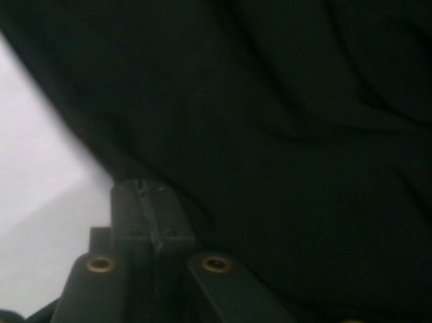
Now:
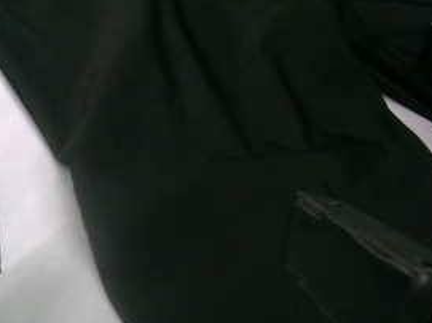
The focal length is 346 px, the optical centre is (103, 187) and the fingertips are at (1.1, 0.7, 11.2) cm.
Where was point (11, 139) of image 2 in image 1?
[11, 114]
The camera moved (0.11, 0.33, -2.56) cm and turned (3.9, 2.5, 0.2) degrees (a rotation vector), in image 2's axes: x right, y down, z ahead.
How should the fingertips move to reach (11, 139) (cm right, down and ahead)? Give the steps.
Same point in image 1: (11, 114)
Lens distortion: small
Without the rotation = (11, 114) rotated by (-3.9, -2.5, -0.2) degrees = (-4, 138)
Shift in x = -4 - 11 = -15 px
Pixels from centre = -4 - 103 = -107 px
Depth = (focal length × move right - pixels from centre × move ahead) / shift = (346 × 0.11 - (-107) × (-2.56)) / (-15) = (38.06 - 273.92) / (-15) = -235.86 / (-15) = 15.7 cm
Right of the camera = (x - centre x) × depth / focal length = (11 - 103) × 15.7 / 346 = -4.2 cm
Down from the camera = (y - centre y) × depth / focal length = (139 - 187) × 15.7 / 346 = -2.2 cm
Offset = (right, down, depth) - fingertips = (-4.2, -2.2, 15.7) - (1.1, 0.7, 11.2) = (-5.3, -2.9, 4.5) cm
Between the fingers? no
